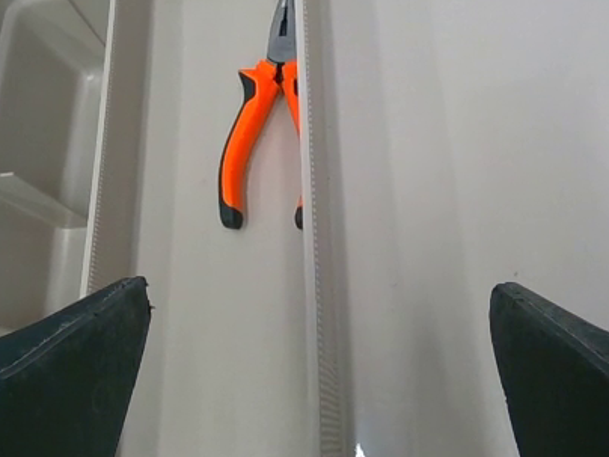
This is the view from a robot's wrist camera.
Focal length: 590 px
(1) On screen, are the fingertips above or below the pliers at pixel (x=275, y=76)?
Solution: In the image, the fingertips are below the pliers at pixel (x=275, y=76).
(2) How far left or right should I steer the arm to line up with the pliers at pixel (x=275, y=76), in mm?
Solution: Should be 26 mm to the left.
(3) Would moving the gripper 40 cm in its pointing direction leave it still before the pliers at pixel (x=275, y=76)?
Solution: no
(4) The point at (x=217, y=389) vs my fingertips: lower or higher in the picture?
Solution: The point at (x=217, y=389) is lower in the picture.
